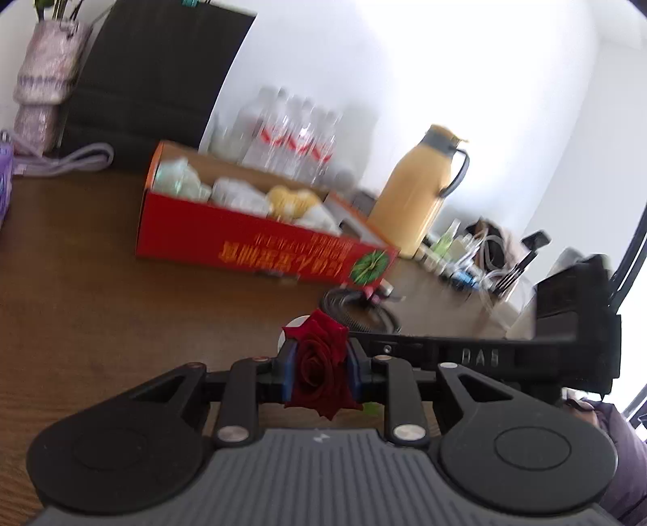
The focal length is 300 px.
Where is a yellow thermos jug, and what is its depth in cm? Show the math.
Position in the image: (420, 194)
Edges: (391, 172), (442, 204)
Size in the image = √((442 - 391)² + (204 - 172)²) = 60 px
True size ≈ 13.4 cm
Depth = focal length × true size / size in the image = 300 × 13.4 / 60 = 67.0 cm
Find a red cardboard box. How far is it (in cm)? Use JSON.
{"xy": [259, 247], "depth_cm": 30.9}
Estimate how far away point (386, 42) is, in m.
0.57
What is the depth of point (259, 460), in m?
0.05
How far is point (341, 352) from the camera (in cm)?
12.5
